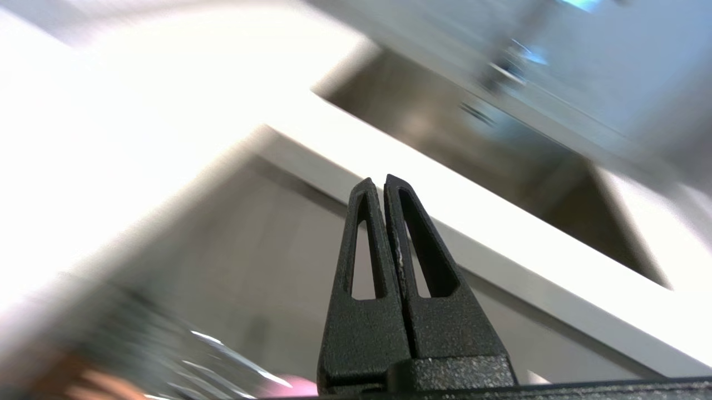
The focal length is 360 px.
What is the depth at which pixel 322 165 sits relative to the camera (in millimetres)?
385

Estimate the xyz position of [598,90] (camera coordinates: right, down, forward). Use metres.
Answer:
(0.532, -0.251, 0.777)

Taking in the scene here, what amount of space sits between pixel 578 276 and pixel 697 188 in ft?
1.766

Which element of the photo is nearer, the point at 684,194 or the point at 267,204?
the point at 267,204

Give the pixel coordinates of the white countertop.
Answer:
(500, 211)

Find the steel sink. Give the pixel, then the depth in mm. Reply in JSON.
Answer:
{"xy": [472, 139], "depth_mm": 819}

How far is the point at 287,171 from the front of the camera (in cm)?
40.3

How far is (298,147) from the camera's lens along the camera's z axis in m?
0.383

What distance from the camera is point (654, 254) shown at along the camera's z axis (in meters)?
0.561

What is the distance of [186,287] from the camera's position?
0.486 metres

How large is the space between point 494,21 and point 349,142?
56.0cm

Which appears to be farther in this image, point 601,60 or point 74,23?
point 601,60

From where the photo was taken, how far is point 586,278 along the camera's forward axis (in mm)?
414

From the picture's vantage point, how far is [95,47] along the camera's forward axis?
350 mm

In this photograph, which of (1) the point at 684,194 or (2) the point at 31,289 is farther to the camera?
(1) the point at 684,194

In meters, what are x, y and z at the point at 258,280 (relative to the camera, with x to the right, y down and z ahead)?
(-0.138, 0.108, 0.522)

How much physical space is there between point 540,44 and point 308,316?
2.380ft

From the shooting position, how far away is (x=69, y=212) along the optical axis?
220 mm

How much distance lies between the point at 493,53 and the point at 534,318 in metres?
0.614
